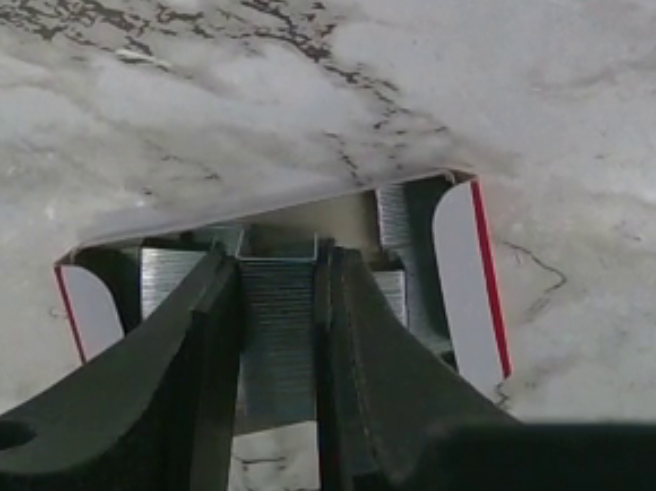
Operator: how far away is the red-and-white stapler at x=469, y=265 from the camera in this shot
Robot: 155 millimetres
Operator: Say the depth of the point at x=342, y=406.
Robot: 86 millimetres
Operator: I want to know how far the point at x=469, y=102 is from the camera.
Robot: 154 millimetres
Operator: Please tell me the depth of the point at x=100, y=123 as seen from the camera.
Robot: 154 millimetres
